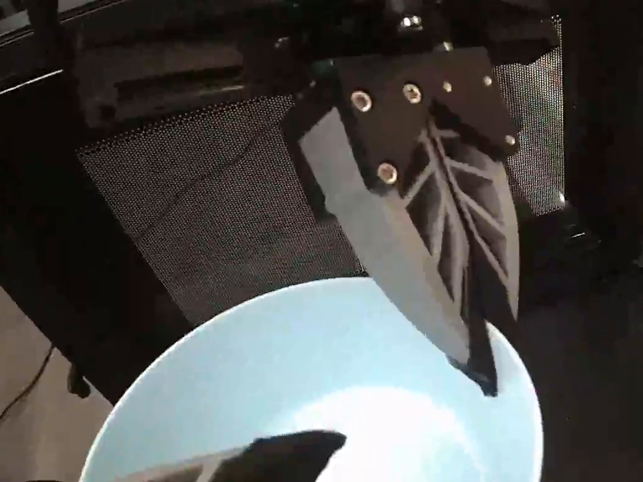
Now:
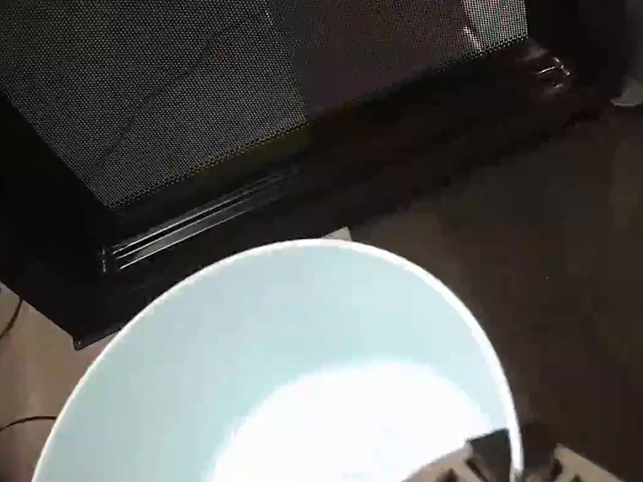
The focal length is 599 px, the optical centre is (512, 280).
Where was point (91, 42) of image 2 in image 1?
[207, 194]
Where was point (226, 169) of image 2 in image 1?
hidden
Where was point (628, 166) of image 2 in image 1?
out of view
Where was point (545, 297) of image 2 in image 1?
[563, 435]
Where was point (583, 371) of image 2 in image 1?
out of view
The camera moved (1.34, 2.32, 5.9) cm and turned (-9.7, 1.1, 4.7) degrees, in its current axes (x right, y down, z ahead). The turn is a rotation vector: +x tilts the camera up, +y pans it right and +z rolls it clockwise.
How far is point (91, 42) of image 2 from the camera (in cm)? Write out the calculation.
Match in image 1: (207, 194)
Lens distortion: too large to triangulate
Depth by eye ~ 25.8 cm
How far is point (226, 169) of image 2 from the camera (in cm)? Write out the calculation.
Match in image 1: hidden, so can't triangulate
Depth by eye ~ 34.9 cm
